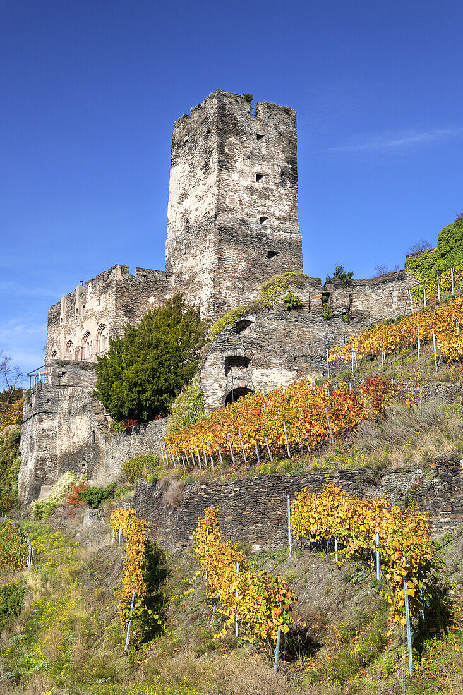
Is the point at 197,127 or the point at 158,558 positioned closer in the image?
the point at 158,558

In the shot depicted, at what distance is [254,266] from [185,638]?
19445 mm

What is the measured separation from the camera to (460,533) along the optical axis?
1053cm

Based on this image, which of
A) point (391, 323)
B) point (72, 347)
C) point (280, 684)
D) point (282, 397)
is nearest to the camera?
point (280, 684)

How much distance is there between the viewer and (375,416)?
15.6 meters

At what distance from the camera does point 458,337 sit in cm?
1684

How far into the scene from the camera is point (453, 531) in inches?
423

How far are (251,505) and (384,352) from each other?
28.0 ft

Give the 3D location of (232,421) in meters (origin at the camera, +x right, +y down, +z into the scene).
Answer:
(0.02, 2.07, 18.81)

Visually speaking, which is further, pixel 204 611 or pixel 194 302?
pixel 194 302

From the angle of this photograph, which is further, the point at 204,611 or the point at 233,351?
the point at 233,351

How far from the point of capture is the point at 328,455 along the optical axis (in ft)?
49.4

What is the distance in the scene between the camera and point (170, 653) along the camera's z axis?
12633 millimetres

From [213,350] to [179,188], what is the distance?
35.8ft

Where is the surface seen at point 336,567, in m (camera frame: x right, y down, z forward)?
(1.83, 3.84, 11.66)

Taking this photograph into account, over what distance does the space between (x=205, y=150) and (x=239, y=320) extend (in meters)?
9.72

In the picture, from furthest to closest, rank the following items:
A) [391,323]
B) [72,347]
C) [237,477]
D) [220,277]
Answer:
[72,347] > [220,277] > [391,323] > [237,477]

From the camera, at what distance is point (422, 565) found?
9078 mm

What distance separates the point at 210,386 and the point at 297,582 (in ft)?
42.4

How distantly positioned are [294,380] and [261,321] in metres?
2.65

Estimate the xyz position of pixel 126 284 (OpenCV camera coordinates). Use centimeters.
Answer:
(-497, -299, 3147)

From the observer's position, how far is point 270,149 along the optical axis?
31719 mm

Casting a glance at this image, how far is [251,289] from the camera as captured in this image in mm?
29422
